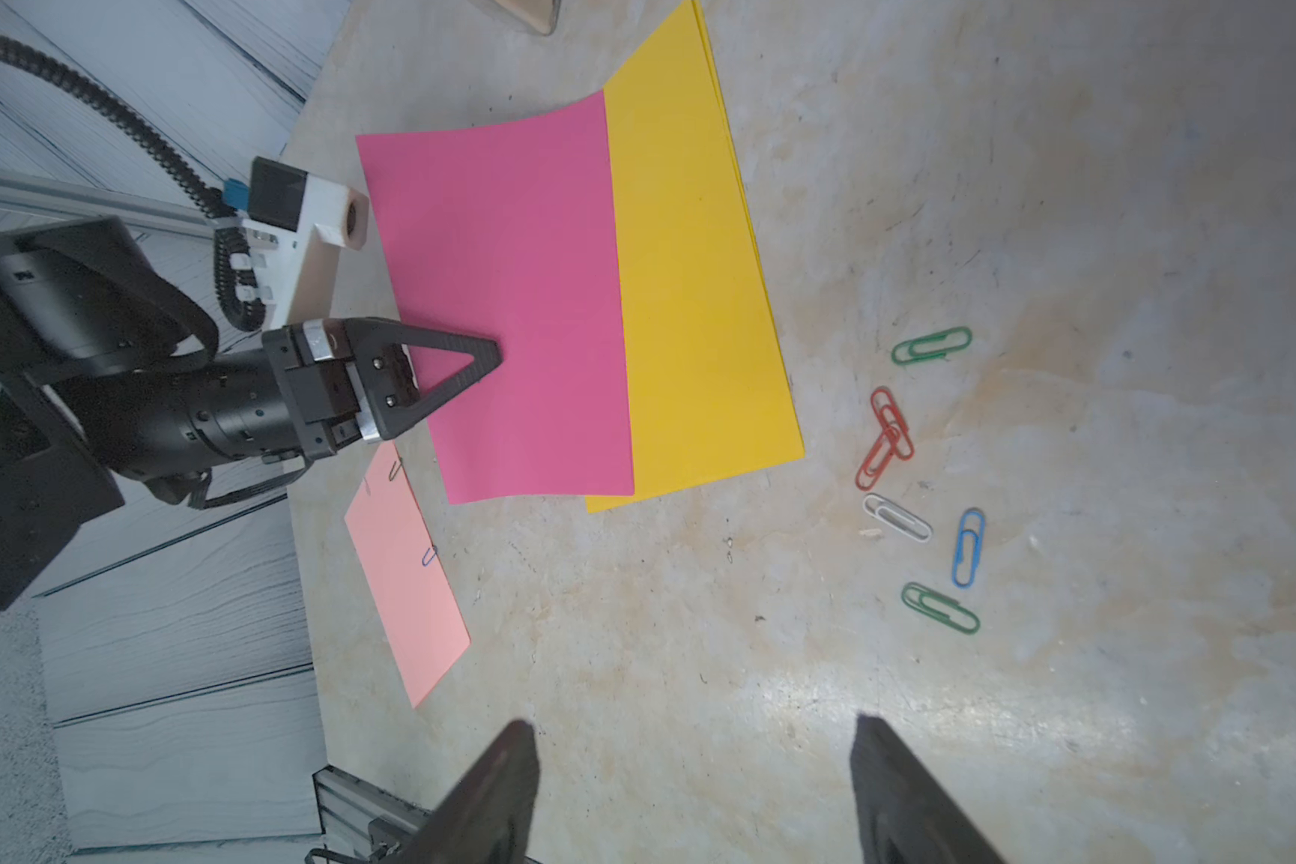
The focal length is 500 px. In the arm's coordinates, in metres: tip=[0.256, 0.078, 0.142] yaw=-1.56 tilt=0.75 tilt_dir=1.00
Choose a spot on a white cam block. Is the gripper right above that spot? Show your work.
White cam block: at (308, 225)
Spot straight below the gripper: (908, 557)
Gap right in the image ≈ -0.270 m
Gap up in the image ≈ 0.140 m
Image right, in the arm's axes = (cos(yaw), sin(yaw)) = (cos(-1.56), sin(-1.56)) = (0.011, -1.000)
Image up, in the arm's axes = (-sin(yaw), cos(yaw)) = (1.000, 0.011)
Move = gap right × image right + gap up × image up = -0.270 × (0.011, -1.000) + 0.140 × (1.000, 0.011) = (0.137, 0.272) m
Goal = tip + move = (0.256, 0.078) + (0.137, 0.272) = (0.393, 0.350) m
Length of the move = √(0.137² + 0.272²) = 0.305 m
Lined up (within 0.02 m)? 0.305 ≥ 0.02, so no
